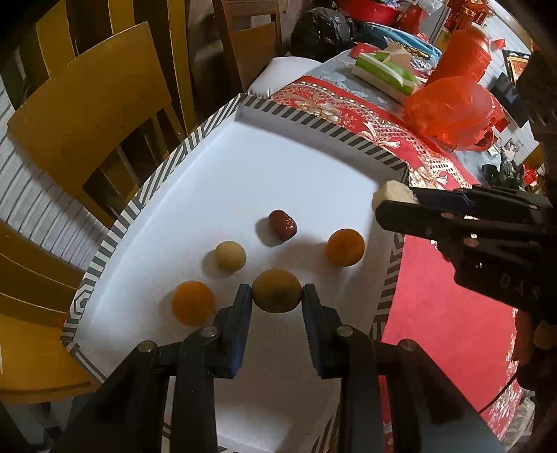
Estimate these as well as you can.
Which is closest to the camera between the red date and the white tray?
The red date

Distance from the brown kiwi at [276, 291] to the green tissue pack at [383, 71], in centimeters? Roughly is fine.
Approximately 51 cm

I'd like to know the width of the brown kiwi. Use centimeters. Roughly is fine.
Approximately 3 cm

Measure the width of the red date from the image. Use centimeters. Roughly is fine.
Approximately 3 cm

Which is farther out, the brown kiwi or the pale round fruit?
The pale round fruit

